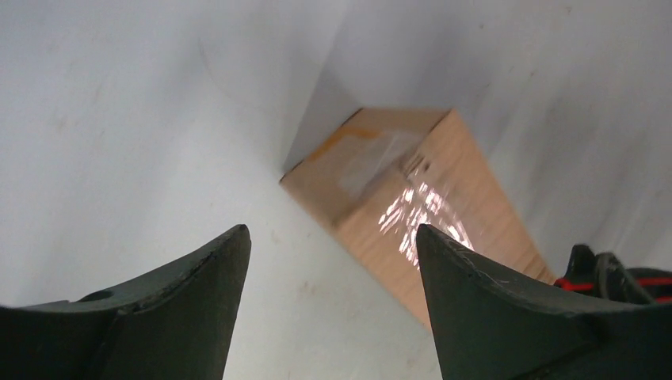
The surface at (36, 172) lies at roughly 8.9in from the camera.
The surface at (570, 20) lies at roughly 13.7in from the camera.
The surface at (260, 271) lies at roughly 11.9in from the camera.
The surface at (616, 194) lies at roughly 17.9in from the camera.
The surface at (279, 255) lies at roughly 12.0in from the camera.
